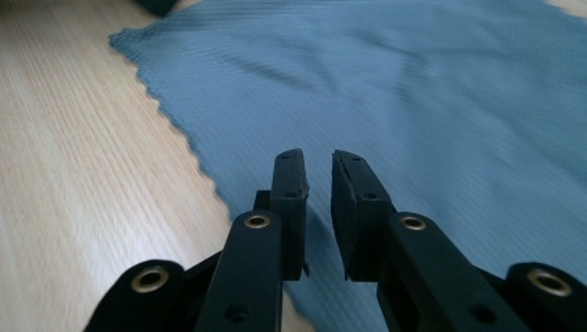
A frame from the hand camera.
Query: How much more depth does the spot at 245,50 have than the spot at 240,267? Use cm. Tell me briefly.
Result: The spot at 245,50 sits 11.1 centimetres further back.
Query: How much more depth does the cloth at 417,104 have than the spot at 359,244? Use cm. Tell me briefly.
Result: The cloth at 417,104 sits 7.5 centimetres further back.
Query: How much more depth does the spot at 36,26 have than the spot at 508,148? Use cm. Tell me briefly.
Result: The spot at 36,26 sits 3.6 centimetres further back.
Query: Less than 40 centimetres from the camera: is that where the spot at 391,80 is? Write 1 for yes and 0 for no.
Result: 1
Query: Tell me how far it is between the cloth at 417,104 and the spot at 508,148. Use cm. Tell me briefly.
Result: 4.6 centimetres
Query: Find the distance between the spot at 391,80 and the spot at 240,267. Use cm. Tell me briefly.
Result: It comes to 13.7 centimetres.
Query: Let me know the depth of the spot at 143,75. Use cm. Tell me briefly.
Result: The spot at 143,75 sits about 15.7 centimetres away.
